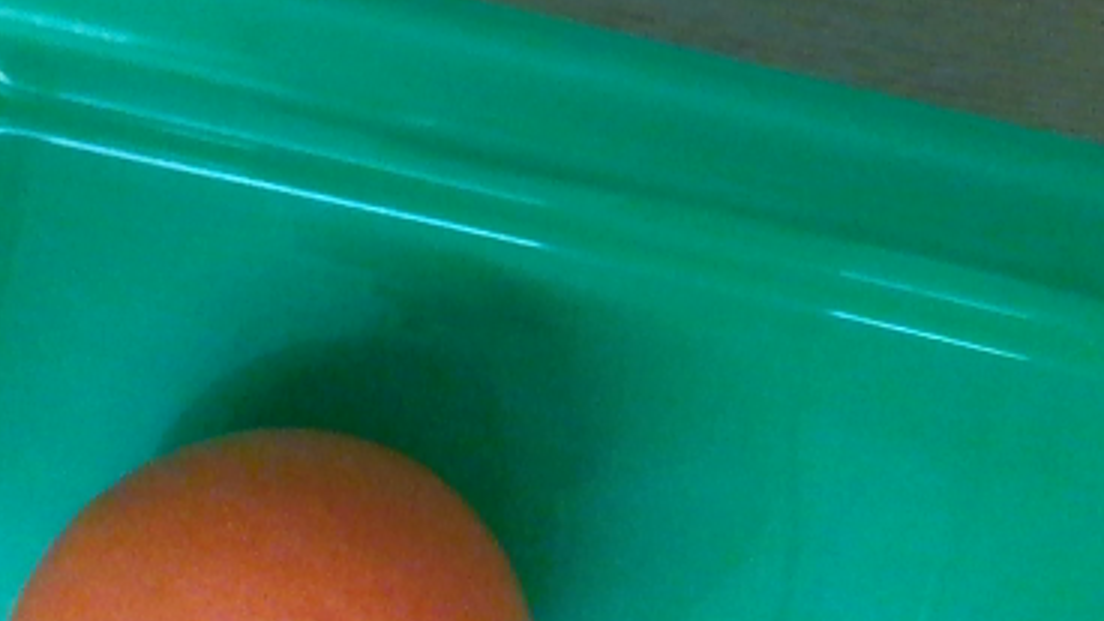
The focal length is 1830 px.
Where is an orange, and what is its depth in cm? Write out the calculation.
Pixel: (271, 583)
Edge pixels: (28, 586), (517, 586)
Size in the image = 517 - 28 = 489 px
True size ≈ 6.3 cm
Distance = focal length * true size / size in the image = 1830 * 6.3 / 489 = 23.6 cm
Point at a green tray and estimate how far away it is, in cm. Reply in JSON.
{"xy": [862, 418], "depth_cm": 29.0}
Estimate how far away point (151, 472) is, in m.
0.248
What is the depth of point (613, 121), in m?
0.162
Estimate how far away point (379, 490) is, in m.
0.245
